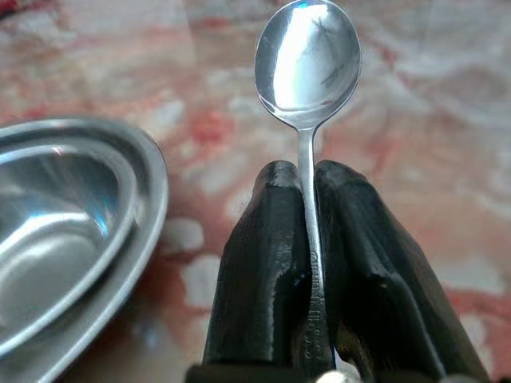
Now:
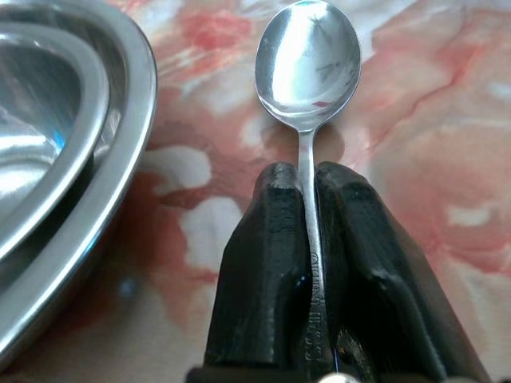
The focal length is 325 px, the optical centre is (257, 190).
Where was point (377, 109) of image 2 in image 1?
hidden
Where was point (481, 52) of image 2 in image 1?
[409, 146]
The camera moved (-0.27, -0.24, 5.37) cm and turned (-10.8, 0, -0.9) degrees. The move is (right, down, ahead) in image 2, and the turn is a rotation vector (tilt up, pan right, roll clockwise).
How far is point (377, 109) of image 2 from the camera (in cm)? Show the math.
Match in image 1: hidden, so can't triangulate
Depth ≈ 12.7 cm
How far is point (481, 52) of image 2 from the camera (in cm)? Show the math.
Match in image 1: (409, 146)
Lens distortion: small
Without the rotation = (409, 146) rotated by (10.8, 0, 0.9) degrees = (417, 84)
Shift in x = 417 − 481 = -64 px
Pixels from centre = 417 − 257 = 160 px
Depth = (focal length × move right − pixels from centre × move ahead) / shift = (325 × (-0.27) − 160 × 5.37) / (-64) = (-87.75 − 859.2) / (-64) = -946.95 / (-64) = 14.8 cm
